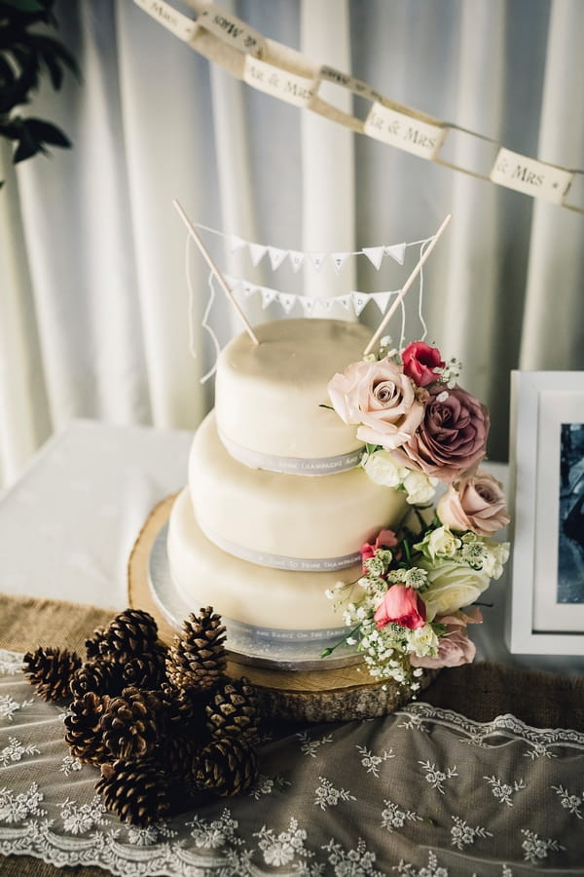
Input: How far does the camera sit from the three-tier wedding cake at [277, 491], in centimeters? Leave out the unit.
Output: 107.4
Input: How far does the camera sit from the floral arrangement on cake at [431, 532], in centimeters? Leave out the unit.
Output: 107.2
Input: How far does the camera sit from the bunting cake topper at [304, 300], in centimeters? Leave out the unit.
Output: 113.7
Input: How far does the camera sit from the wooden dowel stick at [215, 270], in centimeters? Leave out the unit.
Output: 110.1
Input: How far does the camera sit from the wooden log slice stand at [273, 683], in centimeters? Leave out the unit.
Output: 108.7
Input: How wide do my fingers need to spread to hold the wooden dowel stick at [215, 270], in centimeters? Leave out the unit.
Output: 0.5
